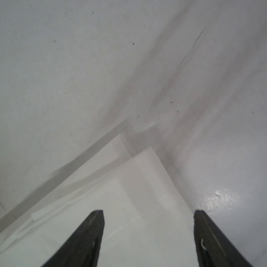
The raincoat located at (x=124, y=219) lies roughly 78 mm from the fingertips.
